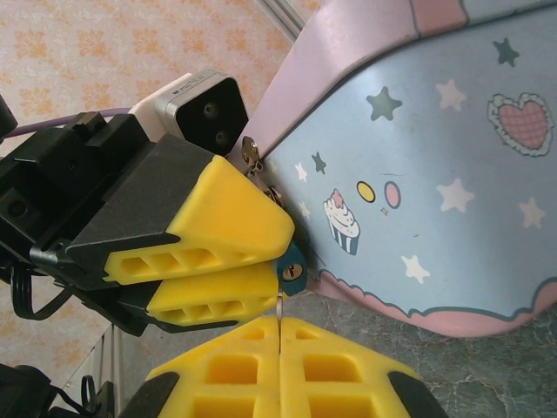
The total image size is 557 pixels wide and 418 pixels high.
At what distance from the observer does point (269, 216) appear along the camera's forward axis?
4.46 inches

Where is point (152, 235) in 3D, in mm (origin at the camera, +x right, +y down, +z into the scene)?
(-39, 9, 102)

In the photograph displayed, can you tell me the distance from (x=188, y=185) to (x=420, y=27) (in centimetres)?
8.1

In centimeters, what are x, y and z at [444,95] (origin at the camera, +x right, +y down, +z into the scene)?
(3.0, -2.1, 6.3)

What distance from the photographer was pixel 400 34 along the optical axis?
61 mm

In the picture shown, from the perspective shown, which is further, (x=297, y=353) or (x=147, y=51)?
(x=147, y=51)

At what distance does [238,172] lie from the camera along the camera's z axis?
118mm

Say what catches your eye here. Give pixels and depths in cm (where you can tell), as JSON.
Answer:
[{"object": "key", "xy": [278, 306]}, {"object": "padlock", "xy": [292, 267], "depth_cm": 12.6}, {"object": "tin", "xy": [434, 174]}]

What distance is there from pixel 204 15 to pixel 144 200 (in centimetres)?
71.4

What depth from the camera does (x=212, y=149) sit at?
0.618ft

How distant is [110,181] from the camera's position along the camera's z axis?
0.14m

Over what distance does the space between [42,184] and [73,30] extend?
0.64 m

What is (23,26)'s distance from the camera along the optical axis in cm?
57.1

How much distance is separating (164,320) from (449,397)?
0.14 m

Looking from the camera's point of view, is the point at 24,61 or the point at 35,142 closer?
the point at 35,142

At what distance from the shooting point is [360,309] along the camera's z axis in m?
0.23

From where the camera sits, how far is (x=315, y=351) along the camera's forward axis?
72 mm
